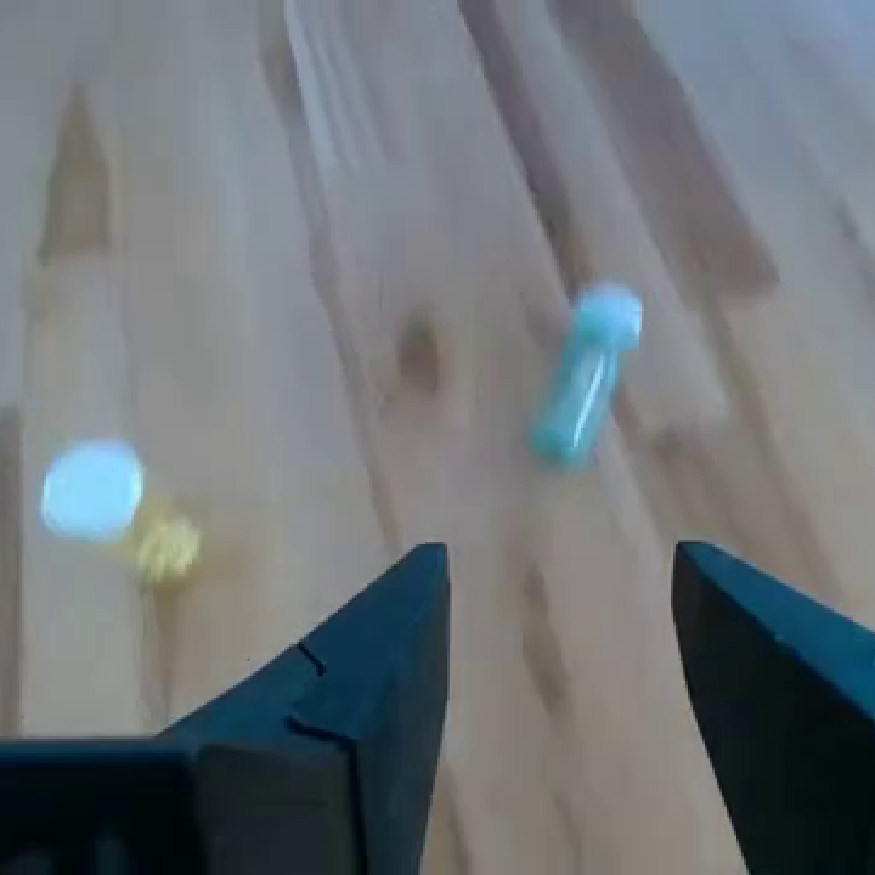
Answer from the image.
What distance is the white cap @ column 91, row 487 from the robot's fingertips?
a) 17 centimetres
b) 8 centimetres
a
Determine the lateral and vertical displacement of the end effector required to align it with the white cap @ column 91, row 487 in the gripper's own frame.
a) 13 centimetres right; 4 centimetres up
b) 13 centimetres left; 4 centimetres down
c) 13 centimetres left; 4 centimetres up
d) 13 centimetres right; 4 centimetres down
b
